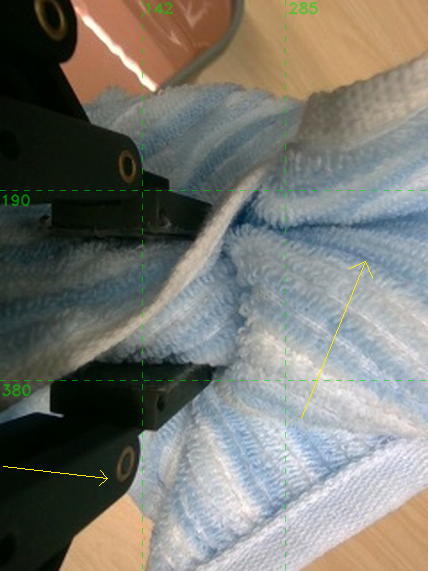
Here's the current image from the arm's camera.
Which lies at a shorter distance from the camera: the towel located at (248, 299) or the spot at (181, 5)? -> the towel located at (248, 299)
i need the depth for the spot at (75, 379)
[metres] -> 0.082 m
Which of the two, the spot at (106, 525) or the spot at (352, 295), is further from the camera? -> the spot at (106, 525)
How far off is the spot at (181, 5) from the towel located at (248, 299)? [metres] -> 0.248 m
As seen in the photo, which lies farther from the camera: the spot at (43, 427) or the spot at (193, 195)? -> the spot at (193, 195)
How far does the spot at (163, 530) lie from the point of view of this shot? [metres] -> 0.110 m
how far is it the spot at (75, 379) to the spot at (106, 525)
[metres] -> 0.278 m
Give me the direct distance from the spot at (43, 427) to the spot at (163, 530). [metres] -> 0.058 m
